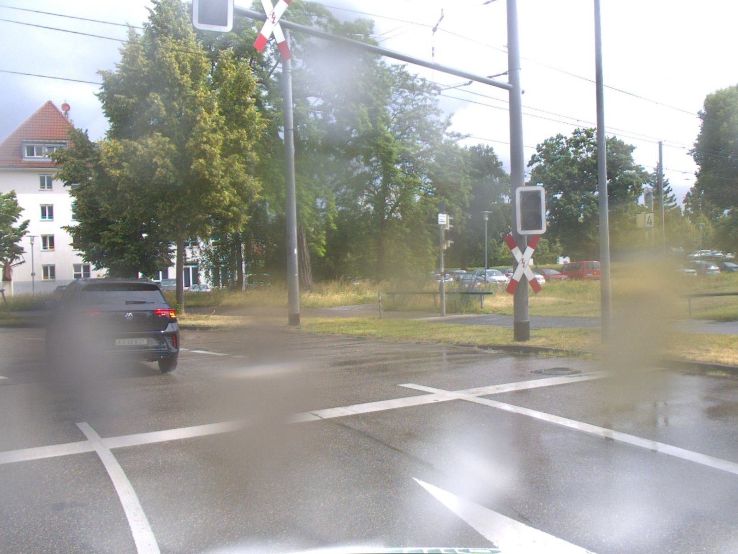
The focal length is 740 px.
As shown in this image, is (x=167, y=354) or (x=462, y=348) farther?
(x=462, y=348)

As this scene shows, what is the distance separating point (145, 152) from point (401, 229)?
1988 centimetres

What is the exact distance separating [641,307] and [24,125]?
65715mm

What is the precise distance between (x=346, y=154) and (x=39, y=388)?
3407cm

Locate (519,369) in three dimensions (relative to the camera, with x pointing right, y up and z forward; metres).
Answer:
(2.43, -1.41, 11.92)

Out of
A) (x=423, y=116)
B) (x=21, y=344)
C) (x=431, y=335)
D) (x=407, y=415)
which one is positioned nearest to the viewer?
(x=407, y=415)

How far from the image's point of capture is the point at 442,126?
147 ft

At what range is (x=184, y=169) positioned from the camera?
2815 centimetres

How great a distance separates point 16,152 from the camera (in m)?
72.1

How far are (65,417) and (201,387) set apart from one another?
1.95 m

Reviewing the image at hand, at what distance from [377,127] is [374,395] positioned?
31018 mm

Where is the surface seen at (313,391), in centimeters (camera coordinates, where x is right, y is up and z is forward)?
(-73, -145, 994)

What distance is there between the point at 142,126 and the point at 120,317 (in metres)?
16.4

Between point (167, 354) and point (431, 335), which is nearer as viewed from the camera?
point (167, 354)

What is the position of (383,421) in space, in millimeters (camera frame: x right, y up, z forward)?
(148, -1447, 7846)

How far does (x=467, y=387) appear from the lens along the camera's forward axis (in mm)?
9942

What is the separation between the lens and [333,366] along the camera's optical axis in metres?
12.7

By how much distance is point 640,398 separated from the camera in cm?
864

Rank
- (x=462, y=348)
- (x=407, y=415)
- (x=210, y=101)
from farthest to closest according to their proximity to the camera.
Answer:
(x=210, y=101) > (x=462, y=348) > (x=407, y=415)

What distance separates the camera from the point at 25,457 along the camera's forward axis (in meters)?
6.75

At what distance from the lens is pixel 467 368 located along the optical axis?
12096 mm

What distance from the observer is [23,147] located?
2805 inches

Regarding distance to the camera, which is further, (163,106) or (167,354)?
(163,106)
